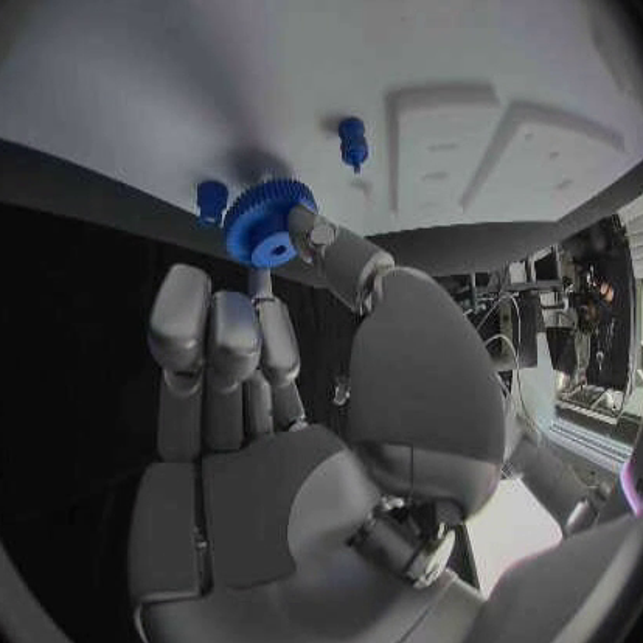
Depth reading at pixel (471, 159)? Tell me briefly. Estimated at 9.7 centimeters.
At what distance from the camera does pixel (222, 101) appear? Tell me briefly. Its depth is about 6.6 centimeters.
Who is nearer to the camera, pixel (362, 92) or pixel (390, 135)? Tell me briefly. Pixel (362, 92) is closest.
